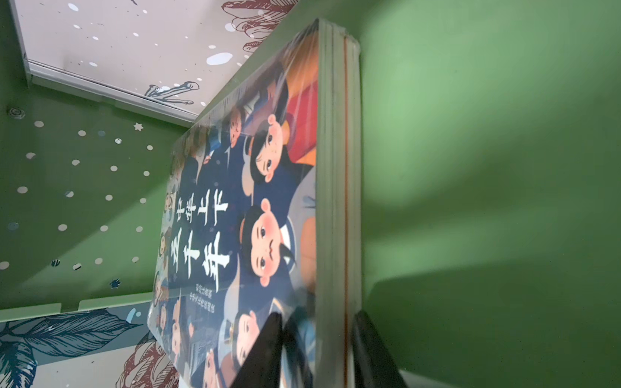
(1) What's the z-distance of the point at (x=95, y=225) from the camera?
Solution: approx. 260mm
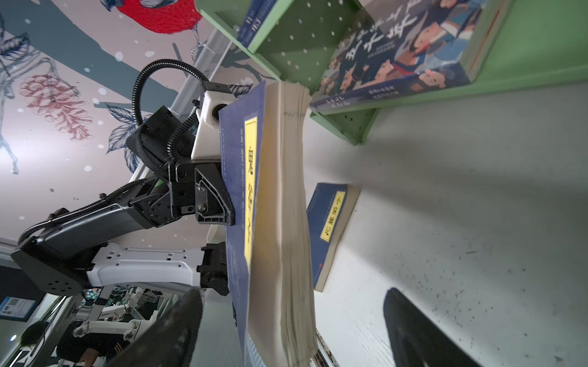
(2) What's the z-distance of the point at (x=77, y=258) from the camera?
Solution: approx. 367mm
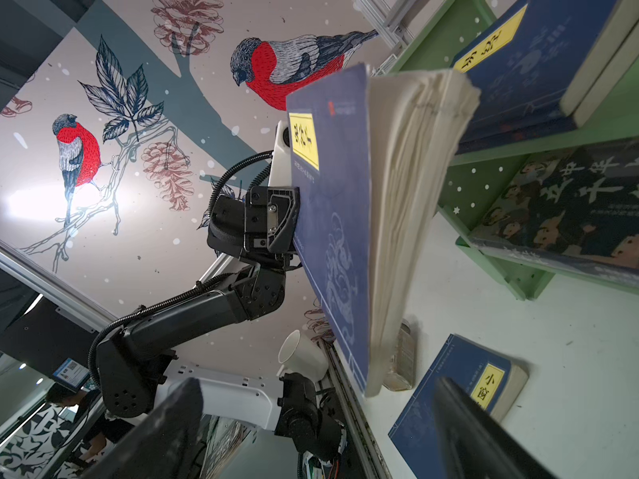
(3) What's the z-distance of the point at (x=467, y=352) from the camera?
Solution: approx. 413mm
